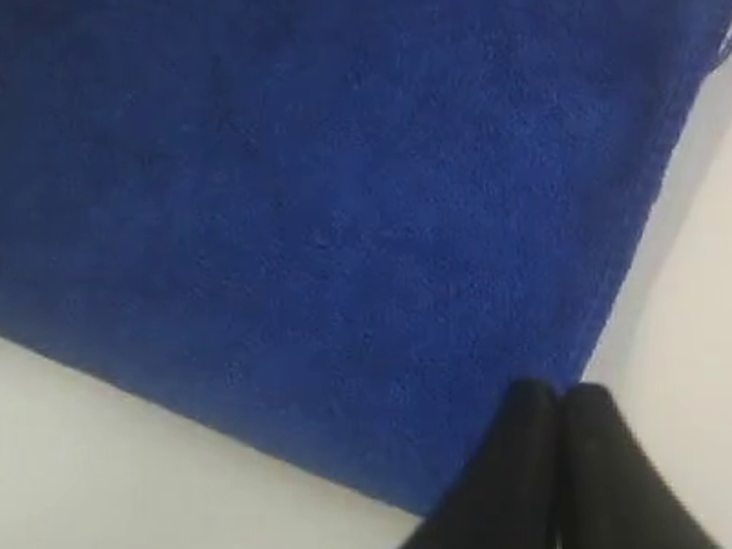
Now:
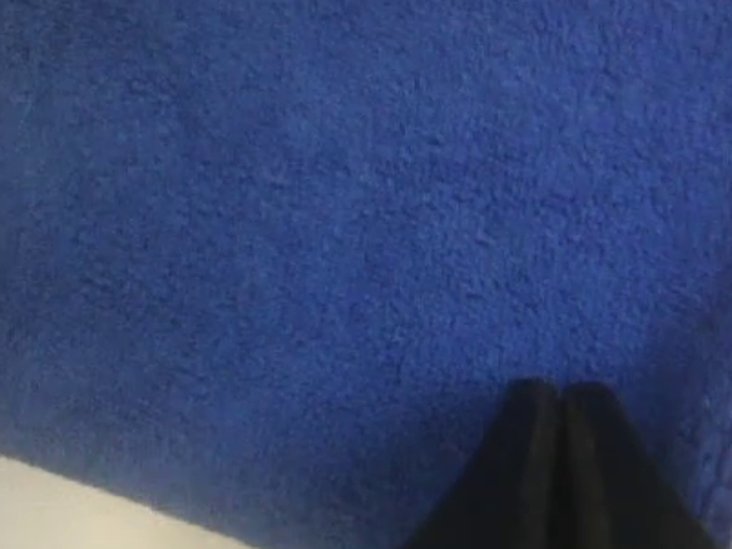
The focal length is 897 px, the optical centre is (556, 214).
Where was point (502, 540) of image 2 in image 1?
on the gripper
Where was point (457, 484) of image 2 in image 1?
on the gripper
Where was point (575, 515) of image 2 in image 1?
on the gripper
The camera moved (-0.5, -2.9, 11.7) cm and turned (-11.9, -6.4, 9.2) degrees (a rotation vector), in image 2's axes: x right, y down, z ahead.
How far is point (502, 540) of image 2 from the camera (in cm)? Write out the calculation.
Same point in image 1: it moves with the camera, so can't triangulate
Depth by eye ~ 7.9 cm
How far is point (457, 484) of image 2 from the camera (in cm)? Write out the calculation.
Same point in image 1: it moves with the camera, so can't triangulate
Depth by eye ~ 8.9 cm
